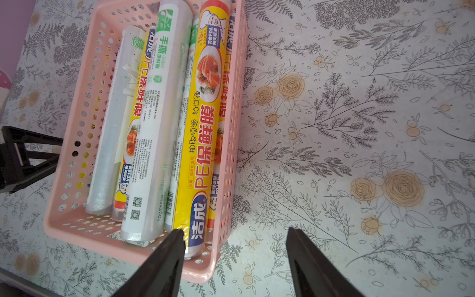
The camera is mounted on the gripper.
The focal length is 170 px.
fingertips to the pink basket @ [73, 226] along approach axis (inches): 4.0
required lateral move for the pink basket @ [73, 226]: left
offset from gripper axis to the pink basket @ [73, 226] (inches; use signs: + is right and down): (-9.2, 4.5)
